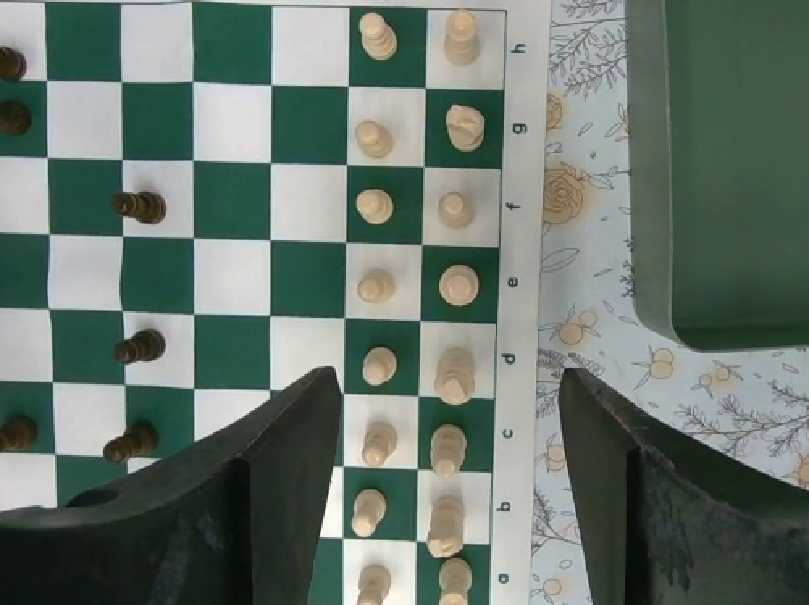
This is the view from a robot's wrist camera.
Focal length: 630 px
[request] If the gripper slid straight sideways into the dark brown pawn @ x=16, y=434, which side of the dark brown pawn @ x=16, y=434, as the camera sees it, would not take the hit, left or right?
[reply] left
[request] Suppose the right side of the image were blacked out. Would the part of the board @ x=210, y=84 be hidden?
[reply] no
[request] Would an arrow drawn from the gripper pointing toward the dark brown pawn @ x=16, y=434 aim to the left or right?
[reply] left
